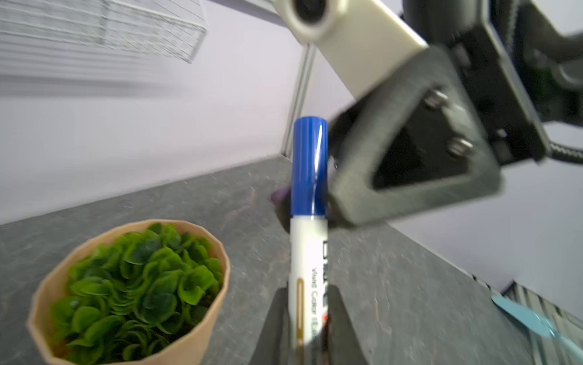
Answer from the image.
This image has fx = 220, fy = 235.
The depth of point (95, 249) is 8.6 inches.
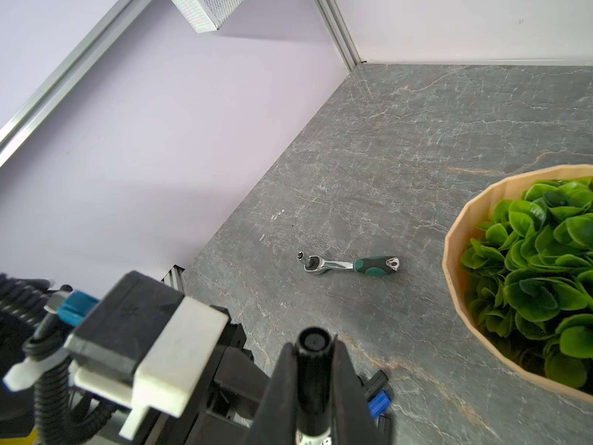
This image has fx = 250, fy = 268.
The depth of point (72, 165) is 20.3 inches.
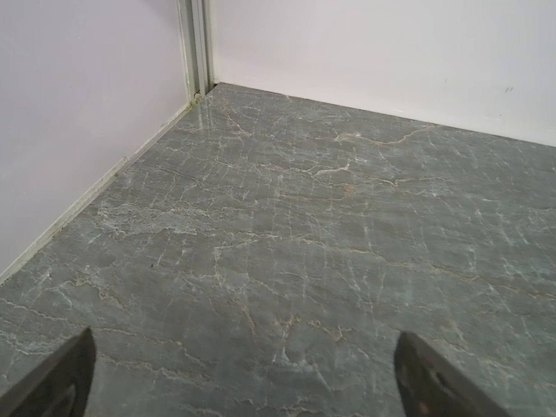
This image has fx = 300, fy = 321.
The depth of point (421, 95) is 16.0 inches.
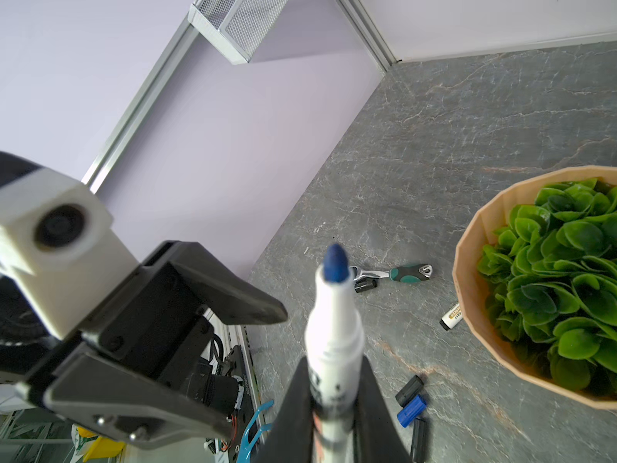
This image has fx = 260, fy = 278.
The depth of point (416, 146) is 18.0 inches.
